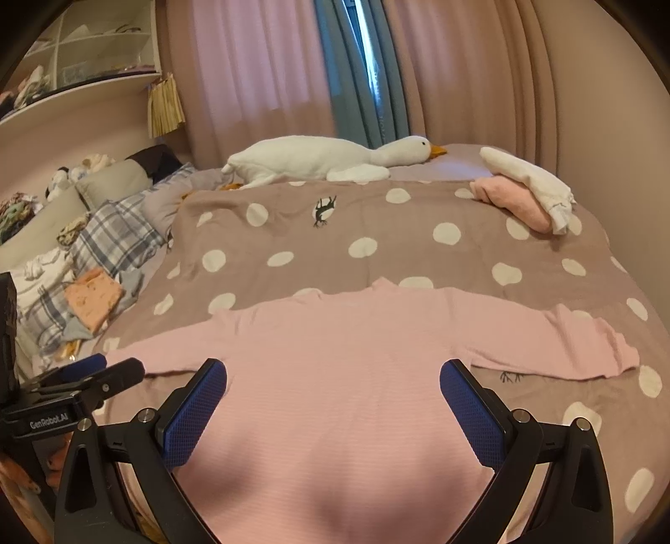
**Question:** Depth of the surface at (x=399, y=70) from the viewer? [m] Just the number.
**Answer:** 0.921

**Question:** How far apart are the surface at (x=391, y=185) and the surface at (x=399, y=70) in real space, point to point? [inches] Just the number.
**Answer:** 33.1

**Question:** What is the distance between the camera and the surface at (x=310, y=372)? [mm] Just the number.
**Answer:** 345

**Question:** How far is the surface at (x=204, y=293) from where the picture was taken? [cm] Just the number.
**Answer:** 56.6

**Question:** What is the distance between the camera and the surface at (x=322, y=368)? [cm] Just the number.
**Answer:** 34.7

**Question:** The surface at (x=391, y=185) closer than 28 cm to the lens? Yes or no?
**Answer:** No

